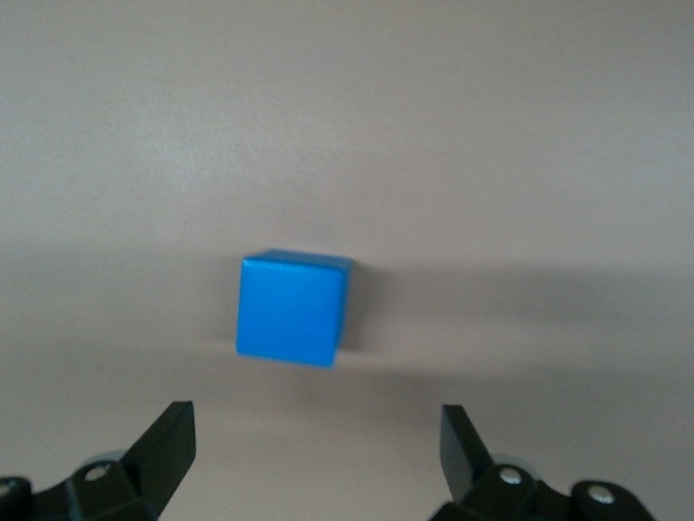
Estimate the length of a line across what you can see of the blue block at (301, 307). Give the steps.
True span ≈ 5.2 cm
Endpoints: (239, 300), (344, 313)
Span in pixels = √((344 - 239)² + (313 - 300)²) = 106 px
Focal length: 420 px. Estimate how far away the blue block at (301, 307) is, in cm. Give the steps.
Depth = focal length · true span / span in pixels = 420 · 5.2 / 106 = 20.6 cm
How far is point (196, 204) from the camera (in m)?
0.25
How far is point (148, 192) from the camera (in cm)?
25.5
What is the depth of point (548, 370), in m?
0.25
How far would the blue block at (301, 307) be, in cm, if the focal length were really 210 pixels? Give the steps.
Depth = focal length · true span / span in pixels = 210 · 5.2 / 106 = 10.3 cm
